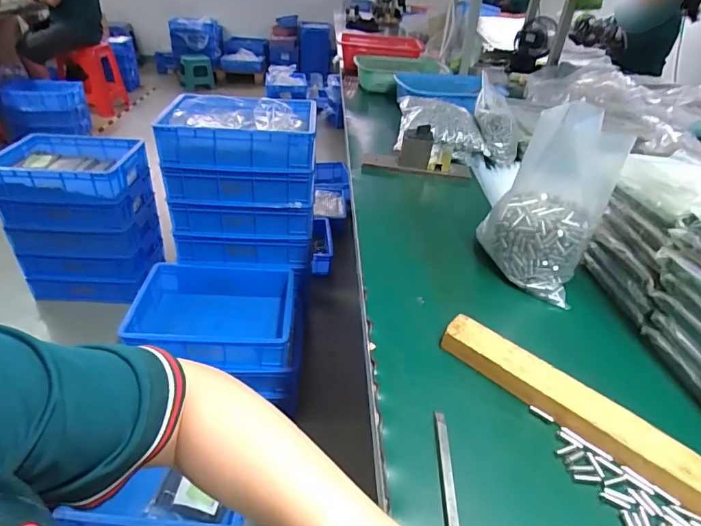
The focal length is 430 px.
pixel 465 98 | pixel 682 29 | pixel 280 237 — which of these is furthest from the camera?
pixel 682 29

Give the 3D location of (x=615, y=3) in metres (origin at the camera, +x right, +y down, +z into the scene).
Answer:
(1.002, -0.989, 1.682)

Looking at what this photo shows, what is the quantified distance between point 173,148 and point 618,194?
0.95 m

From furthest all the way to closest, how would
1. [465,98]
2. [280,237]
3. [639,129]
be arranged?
[280,237] > [465,98] > [639,129]

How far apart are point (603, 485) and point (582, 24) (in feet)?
6.51

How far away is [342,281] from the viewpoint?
76.61 inches

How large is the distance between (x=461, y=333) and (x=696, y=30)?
6.786 feet

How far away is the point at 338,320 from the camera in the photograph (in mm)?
1546

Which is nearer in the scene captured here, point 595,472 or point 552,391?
point 595,472

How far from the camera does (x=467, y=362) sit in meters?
0.45

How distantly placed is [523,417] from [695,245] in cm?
23.3

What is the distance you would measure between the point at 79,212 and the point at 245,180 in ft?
2.00

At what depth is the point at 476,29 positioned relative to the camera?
1.64m

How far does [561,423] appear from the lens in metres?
0.40

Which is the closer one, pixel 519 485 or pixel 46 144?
pixel 519 485

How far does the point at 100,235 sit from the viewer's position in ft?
4.50

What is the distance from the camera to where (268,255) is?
1.27 meters

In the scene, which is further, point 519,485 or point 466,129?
point 466,129

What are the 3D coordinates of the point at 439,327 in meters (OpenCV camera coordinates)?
(0.100, 0.072, 0.502)

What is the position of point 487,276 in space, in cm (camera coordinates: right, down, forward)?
(18.4, 1.7, 60.1)

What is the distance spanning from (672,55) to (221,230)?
6.478 ft

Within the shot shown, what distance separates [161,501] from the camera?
96.1 cm

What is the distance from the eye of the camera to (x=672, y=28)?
1.79m
